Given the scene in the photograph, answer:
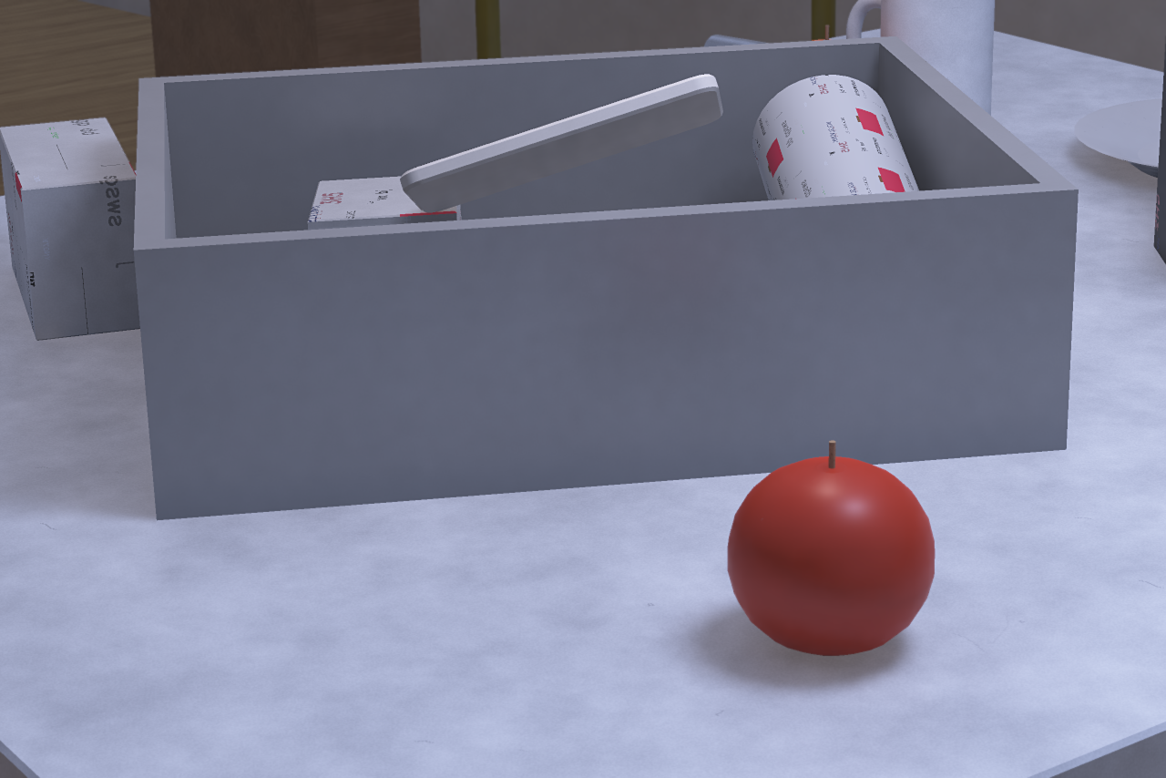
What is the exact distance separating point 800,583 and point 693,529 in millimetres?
153

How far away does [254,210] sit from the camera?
1.370m

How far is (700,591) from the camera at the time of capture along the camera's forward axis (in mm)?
1035

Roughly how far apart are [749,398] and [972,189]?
131 mm

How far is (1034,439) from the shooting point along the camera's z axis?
1163mm

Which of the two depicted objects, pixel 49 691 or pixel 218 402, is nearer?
pixel 49 691

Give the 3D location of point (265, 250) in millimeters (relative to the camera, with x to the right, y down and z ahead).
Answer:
(-131, -57, 1080)

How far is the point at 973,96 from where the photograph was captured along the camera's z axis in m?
1.655

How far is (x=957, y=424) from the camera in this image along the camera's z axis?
1.155m

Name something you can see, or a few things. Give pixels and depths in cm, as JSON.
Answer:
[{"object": "box", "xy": [71, 227], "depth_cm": 131.9}]

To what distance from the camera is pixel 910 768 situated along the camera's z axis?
89.8 cm

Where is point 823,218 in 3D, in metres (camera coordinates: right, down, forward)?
(0.102, -0.072, 1.112)

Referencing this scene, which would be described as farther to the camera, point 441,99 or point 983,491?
point 441,99

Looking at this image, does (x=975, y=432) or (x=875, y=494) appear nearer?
(x=875, y=494)

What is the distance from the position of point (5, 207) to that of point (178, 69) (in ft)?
8.744

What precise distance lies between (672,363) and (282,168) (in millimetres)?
326

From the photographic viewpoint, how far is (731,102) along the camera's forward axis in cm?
138.9

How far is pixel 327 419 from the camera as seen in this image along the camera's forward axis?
111.0cm
